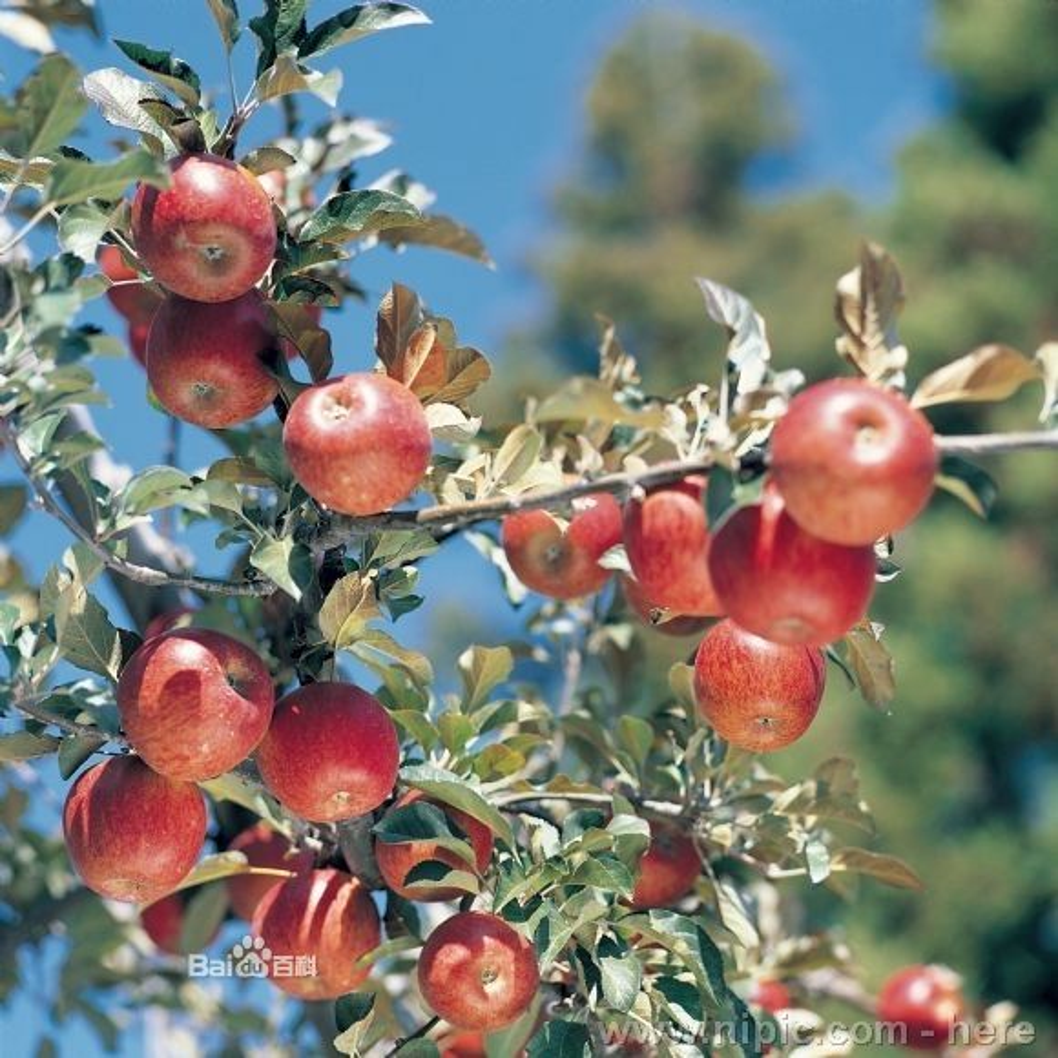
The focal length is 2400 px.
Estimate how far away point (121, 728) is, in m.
1.339
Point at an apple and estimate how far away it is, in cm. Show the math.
Pixel: (852, 460)
Opposite edges: (790, 405), (916, 515)
Span in the image = sqrt((916 - 790)**2 + (515 - 405)**2) = 167 px
Actual span ~ 7.7 cm
Distance = focal length * actual span / span in the image = 2400 * 7.7 / 167 = 110.7 cm
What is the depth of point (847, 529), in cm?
111.3
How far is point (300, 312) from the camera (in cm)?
134.6
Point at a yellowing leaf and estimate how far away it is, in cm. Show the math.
Pixel: (976, 378)
Opposite edges: (911, 398), (1033, 363)
Span in the image = sqrt((1033 - 911)**2 + (398 - 363)**2) = 127 px
Actual span ~ 6.1 cm
Distance = focal length * actual span / span in the image = 2400 * 6.1 / 127 = 115.3 cm
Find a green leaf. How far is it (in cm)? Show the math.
Pixel: (356, 216)
Opposite edges: (301, 228), (411, 205)
Span in the image = sqrt((411 - 301)**2 + (228 - 205)**2) = 112 px
Actual span ~ 6.4 cm
Distance = focal length * actual span / span in the image = 2400 * 6.4 / 112 = 137.1 cm
